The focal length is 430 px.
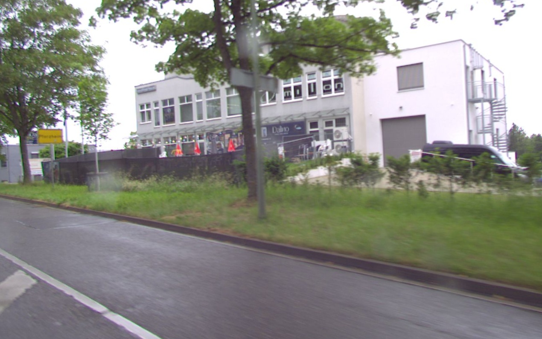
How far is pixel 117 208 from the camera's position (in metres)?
12.9

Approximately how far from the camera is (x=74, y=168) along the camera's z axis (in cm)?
3302

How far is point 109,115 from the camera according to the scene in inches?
746

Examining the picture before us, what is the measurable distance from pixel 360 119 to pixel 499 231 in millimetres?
24560

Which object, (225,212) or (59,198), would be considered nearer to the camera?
(225,212)

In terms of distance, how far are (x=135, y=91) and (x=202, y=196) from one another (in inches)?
1292

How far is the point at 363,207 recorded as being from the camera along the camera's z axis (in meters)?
9.61

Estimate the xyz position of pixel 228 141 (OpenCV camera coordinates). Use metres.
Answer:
(-3.62, -2.38, 37.03)

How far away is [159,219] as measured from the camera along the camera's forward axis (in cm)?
1065

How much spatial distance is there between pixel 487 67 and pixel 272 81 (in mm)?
30254

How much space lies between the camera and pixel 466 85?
26.9 metres

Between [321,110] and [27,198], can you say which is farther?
[321,110]

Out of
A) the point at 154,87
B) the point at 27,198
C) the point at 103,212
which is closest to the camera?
the point at 103,212

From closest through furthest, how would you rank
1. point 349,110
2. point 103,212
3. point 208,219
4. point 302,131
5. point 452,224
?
point 452,224 → point 208,219 → point 103,212 → point 349,110 → point 302,131

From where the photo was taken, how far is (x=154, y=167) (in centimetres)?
2532

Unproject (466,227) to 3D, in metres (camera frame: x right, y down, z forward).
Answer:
(3.29, 0.94, 6.92)

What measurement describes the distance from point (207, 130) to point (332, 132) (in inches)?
509

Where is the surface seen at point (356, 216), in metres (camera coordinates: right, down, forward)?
(1.76, 0.93, 8.60)

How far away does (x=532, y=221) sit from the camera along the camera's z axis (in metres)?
6.84

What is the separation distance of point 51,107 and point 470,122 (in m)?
25.7

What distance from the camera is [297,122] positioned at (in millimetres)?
32376

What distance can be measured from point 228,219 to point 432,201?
4560 millimetres

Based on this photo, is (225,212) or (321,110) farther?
(321,110)
